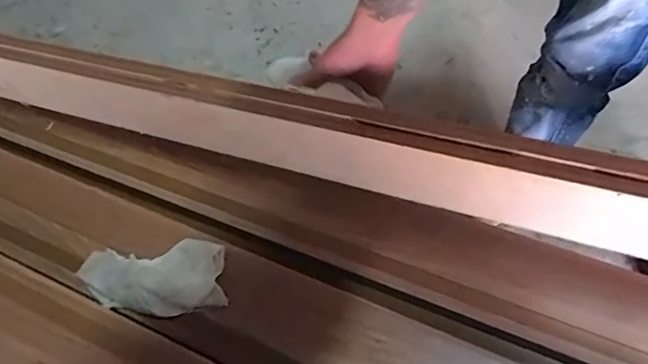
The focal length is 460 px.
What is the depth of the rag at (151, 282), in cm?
54.7
